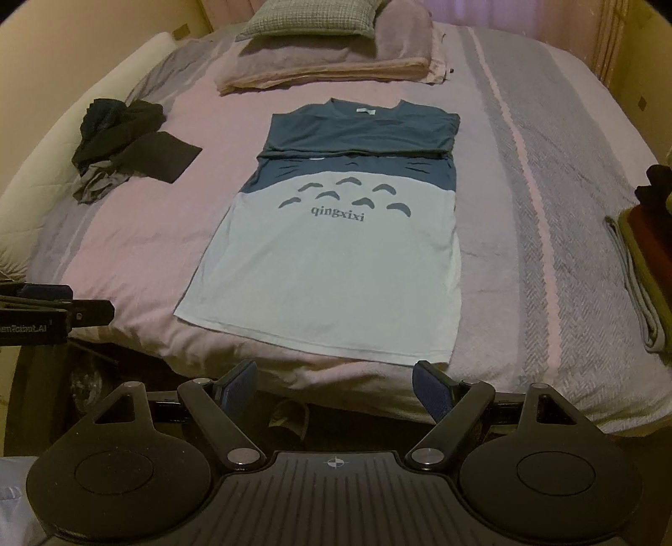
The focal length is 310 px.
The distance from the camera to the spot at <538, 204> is 45.3 centimetres.
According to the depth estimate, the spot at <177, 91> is 100.5 centimetres from the camera.
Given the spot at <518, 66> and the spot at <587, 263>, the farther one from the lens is the spot at <518, 66>.
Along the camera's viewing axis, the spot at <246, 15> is 153.5 centimetres out.
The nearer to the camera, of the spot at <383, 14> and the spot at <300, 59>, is the spot at <383, 14>.
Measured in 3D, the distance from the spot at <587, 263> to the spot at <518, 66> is 75.8 centimetres.
